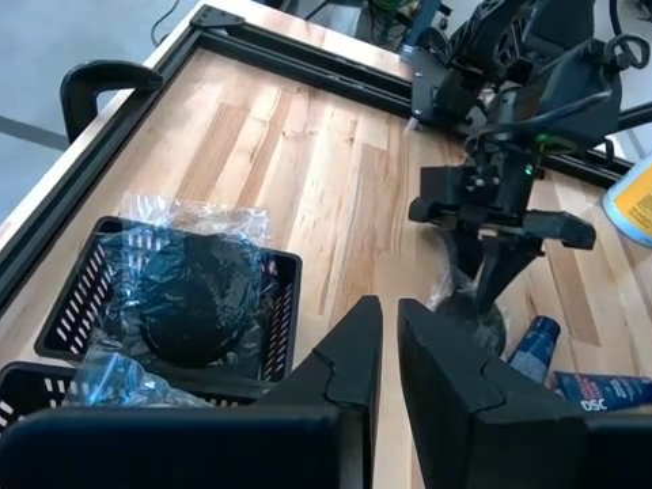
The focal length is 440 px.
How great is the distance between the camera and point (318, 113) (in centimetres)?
58.8

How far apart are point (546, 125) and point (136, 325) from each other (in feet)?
1.072

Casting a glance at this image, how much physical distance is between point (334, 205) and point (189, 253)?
8.24 inches

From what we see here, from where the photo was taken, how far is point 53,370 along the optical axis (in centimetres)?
26.4

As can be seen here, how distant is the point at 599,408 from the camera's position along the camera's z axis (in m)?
0.390

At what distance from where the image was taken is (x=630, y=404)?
399 mm

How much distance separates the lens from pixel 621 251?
1.911ft

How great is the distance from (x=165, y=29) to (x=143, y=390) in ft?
7.936

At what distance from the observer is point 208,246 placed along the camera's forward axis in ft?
1.054

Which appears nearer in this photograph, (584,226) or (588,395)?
(584,226)

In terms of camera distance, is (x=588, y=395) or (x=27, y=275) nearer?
(x=27, y=275)

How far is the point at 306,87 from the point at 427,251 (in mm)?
298

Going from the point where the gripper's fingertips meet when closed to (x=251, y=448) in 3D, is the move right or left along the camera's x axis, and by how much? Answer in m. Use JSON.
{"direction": "left", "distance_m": 0.022}

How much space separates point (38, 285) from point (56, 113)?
1.659m

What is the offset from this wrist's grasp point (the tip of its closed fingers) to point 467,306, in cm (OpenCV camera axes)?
(11.9, 3.9, 30.3)

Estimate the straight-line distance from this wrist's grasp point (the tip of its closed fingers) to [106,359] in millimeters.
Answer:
219

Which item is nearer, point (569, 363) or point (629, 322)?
point (569, 363)

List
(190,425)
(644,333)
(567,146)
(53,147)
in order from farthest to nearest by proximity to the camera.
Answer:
(53,147) > (644,333) > (567,146) > (190,425)

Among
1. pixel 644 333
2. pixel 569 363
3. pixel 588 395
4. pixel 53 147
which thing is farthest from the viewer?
pixel 53 147

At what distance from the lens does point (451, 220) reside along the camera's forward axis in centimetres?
42.9

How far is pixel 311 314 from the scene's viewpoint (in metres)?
0.396

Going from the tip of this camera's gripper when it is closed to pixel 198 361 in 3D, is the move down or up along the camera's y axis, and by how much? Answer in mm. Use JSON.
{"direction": "down", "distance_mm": 60}

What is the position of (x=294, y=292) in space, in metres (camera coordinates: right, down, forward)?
(-0.024, 0.037, 0.342)

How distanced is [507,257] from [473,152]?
10.3 centimetres

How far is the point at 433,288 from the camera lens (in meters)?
0.452

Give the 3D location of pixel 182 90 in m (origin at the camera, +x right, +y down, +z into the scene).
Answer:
(-0.173, -0.187, 0.542)

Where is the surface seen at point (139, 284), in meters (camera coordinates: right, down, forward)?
(-0.125, 0.027, 0.301)
